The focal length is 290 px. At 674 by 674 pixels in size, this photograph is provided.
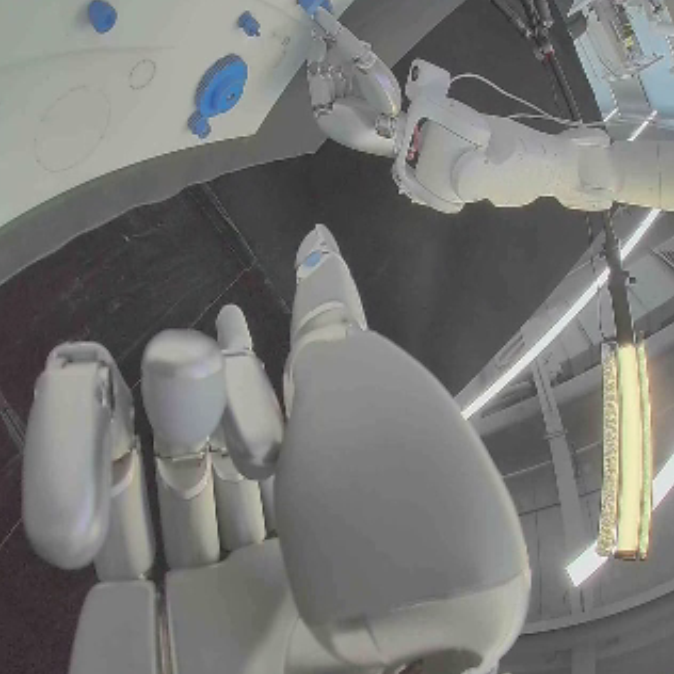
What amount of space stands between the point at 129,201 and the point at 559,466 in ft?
8.76

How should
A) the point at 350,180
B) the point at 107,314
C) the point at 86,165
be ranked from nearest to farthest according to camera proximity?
the point at 86,165 → the point at 107,314 → the point at 350,180

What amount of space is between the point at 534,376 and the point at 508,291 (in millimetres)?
2169

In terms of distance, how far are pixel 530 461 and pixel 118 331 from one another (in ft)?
10.09

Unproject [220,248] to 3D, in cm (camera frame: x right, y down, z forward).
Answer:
(-34.4, -21.7, 81.1)

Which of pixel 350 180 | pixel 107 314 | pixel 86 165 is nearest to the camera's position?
pixel 86 165

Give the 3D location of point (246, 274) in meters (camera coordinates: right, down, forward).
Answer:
(-0.279, -0.159, 0.863)

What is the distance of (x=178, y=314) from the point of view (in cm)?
71.9

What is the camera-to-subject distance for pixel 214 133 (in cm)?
32.6

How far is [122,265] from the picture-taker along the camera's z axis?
0.57 meters

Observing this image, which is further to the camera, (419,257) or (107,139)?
(419,257)

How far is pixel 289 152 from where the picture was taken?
0.63 metres

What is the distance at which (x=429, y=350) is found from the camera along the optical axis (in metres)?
1.10

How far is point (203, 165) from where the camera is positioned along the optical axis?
369 mm

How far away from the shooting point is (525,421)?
2.63 meters

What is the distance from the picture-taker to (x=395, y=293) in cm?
100.1

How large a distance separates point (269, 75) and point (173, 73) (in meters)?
0.16

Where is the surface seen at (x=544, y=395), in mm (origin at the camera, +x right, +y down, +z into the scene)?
(1976, 405, 2332)

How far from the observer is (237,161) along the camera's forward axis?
1.497 feet

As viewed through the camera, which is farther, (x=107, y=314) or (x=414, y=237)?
(x=414, y=237)

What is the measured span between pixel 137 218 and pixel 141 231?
0.03 m

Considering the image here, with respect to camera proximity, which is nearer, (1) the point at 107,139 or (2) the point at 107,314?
(1) the point at 107,139

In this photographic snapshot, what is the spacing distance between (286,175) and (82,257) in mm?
592
